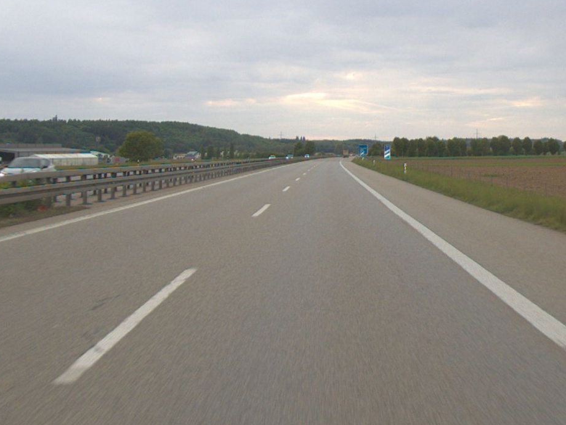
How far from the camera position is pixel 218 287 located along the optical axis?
11.7m

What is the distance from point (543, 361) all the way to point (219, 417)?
9.42 ft

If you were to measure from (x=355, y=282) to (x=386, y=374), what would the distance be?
16.8 feet

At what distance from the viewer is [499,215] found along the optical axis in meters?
26.3

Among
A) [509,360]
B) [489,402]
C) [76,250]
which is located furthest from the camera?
[76,250]

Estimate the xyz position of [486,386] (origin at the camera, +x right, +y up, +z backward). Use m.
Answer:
(1.37, -1.11, -6.69)

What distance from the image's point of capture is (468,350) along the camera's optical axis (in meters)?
7.92

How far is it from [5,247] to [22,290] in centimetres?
520

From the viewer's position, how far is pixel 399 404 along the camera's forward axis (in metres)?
6.18

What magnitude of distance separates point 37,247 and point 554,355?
10759mm

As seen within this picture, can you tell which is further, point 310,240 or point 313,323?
point 310,240

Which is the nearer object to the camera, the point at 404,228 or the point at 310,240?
the point at 310,240

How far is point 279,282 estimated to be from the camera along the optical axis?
12106 mm

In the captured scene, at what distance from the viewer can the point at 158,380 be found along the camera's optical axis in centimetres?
703

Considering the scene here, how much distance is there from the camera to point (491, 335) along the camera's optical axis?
341 inches

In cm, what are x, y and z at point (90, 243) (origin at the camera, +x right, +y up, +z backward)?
(-325, -50, -1721)

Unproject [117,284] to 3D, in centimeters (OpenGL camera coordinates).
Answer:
(-194, -80, -1195)

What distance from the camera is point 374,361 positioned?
24.7 ft

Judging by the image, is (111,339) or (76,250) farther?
(76,250)

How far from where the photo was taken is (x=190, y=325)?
9090 millimetres

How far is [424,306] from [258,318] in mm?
1854

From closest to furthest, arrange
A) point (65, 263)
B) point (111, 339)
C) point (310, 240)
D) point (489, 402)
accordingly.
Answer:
point (489, 402) → point (111, 339) → point (65, 263) → point (310, 240)

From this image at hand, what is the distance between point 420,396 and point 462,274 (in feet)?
22.2
